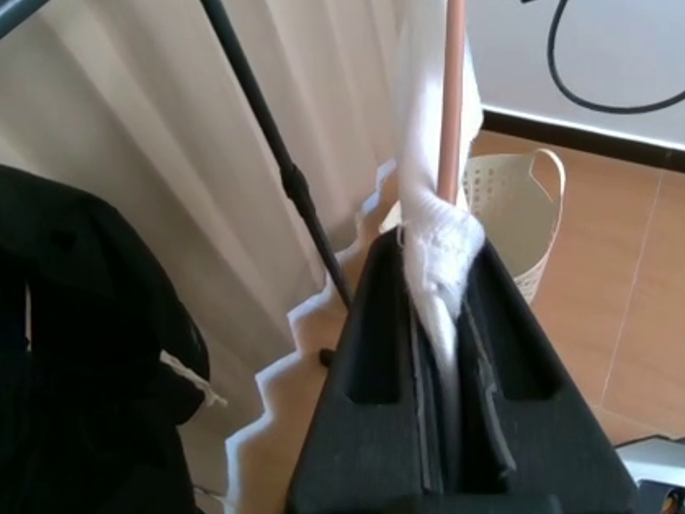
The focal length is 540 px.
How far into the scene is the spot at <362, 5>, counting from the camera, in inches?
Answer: 44.7
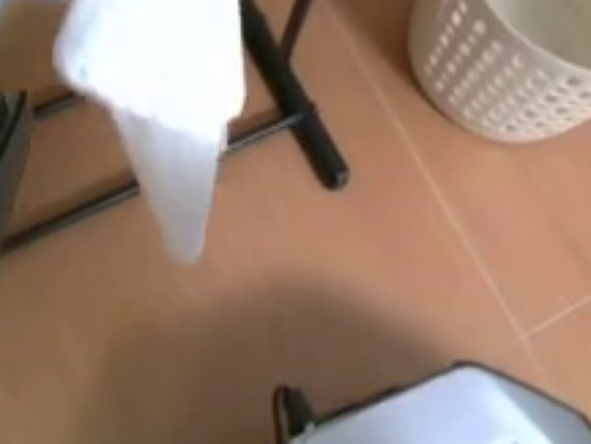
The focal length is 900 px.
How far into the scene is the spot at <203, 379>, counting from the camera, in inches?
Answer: 47.6
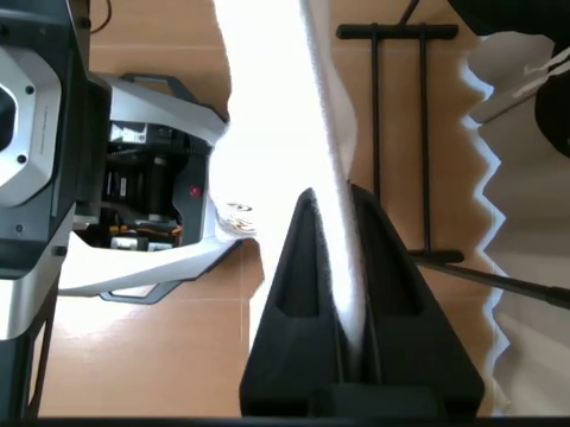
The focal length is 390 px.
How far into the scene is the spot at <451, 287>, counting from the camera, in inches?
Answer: 49.0
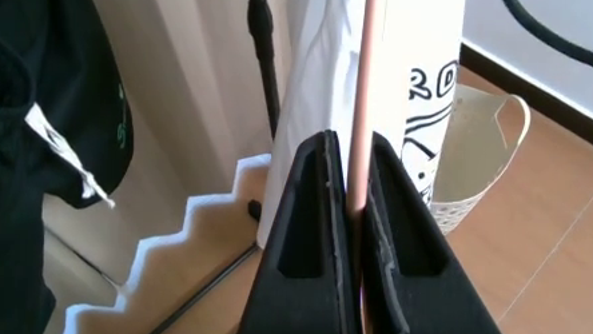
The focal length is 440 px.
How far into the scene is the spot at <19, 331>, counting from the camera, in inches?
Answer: 18.8
